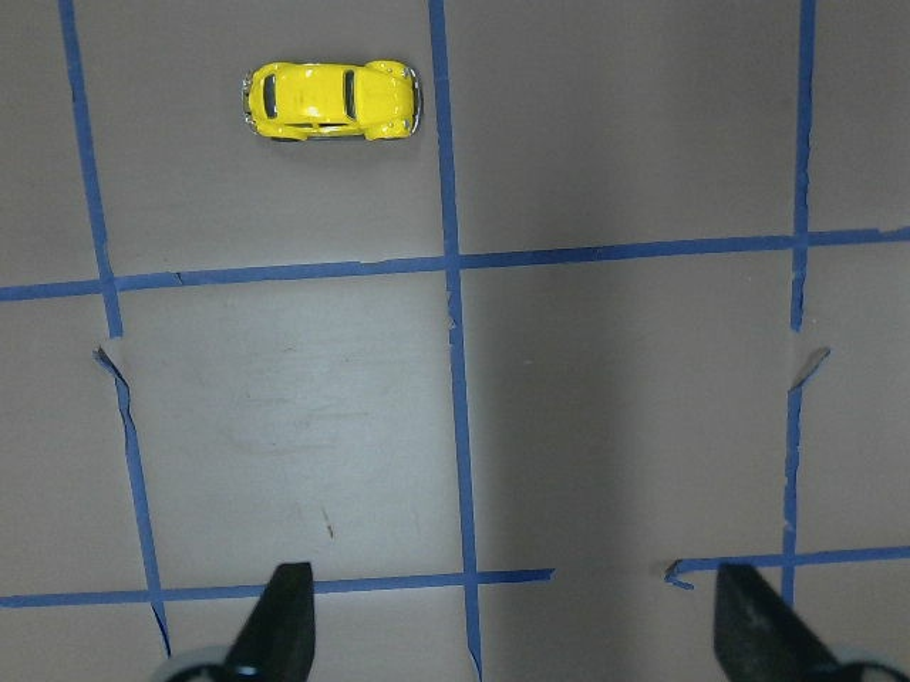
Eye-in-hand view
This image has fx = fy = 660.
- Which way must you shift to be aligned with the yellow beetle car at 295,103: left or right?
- Left
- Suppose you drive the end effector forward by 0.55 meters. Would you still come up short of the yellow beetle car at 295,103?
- No
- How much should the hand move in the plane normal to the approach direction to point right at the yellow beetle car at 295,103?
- Left by 0.115 meters, then up by 0.180 meters
